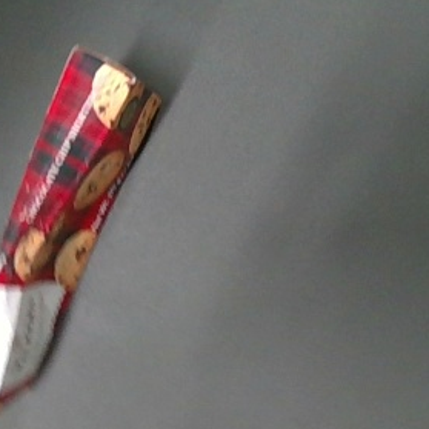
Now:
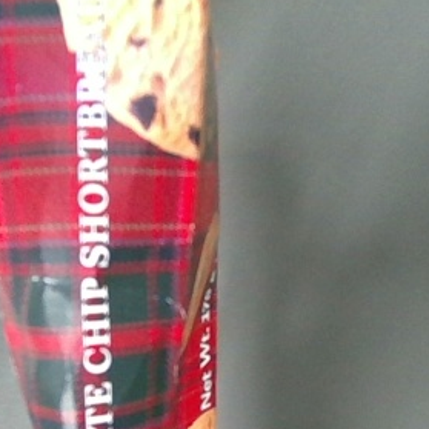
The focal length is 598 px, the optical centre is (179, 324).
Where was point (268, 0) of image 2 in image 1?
out of view
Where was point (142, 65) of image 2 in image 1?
moved
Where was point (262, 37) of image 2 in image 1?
out of view
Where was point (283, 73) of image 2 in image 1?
out of view
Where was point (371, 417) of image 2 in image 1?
[283, 233]
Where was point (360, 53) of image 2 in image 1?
out of view
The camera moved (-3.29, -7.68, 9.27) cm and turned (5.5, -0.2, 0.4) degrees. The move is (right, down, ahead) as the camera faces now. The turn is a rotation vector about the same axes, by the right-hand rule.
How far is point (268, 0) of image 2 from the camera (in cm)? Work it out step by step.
Match in image 1: out of view, so can't triangulate
Estimated depth ~ 31.1 cm
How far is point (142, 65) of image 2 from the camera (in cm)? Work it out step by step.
Match in image 1: it moved, so can't triangulate
Estimated depth ~ 8.9 cm
